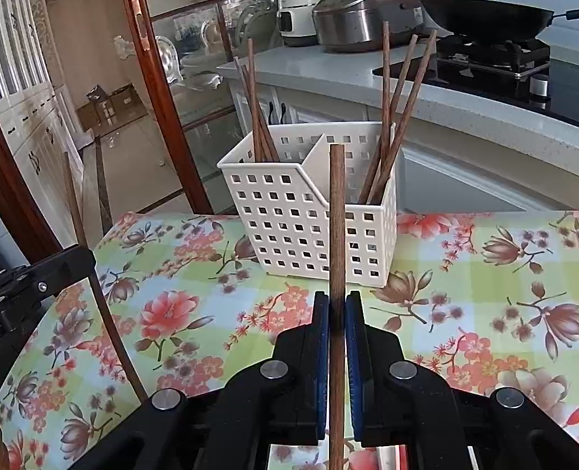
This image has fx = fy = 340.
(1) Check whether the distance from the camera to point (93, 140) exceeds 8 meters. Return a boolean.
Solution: False
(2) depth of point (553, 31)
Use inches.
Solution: I'd say 23.3 inches.
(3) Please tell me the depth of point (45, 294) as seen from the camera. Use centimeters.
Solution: It's 15.1 centimeters away.
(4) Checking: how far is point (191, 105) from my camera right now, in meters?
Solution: It's roughly 1.347 meters from the lens.
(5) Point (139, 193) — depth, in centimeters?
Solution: Maybe 237.3 centimeters.
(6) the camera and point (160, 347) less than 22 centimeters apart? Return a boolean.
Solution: False
